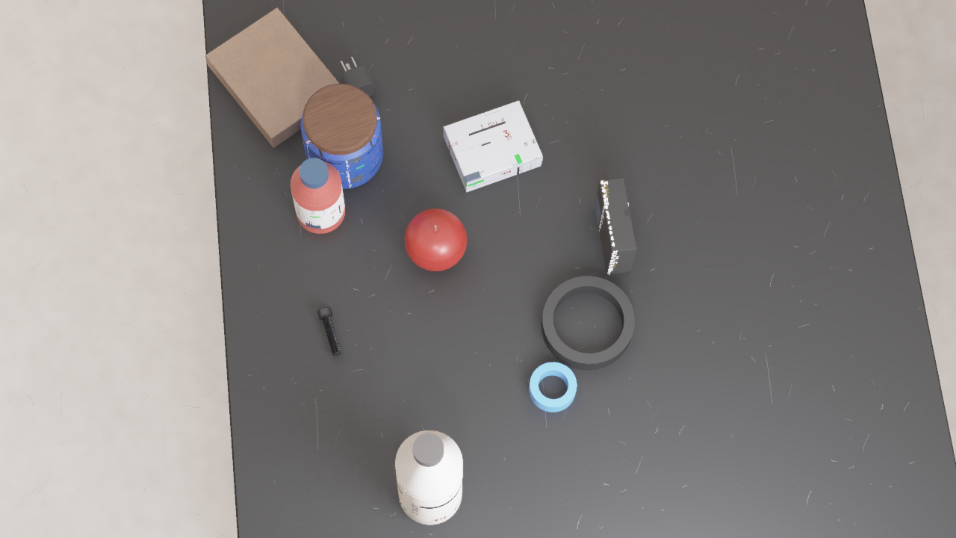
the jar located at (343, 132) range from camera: 2.0 m
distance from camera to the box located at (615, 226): 2.0 m
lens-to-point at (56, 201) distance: 2.9 m
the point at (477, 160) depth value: 2.1 m
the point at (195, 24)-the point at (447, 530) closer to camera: the point at (447, 530)
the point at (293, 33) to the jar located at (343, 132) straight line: 0.2 m
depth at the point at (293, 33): 2.1 m
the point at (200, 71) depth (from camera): 3.0 m
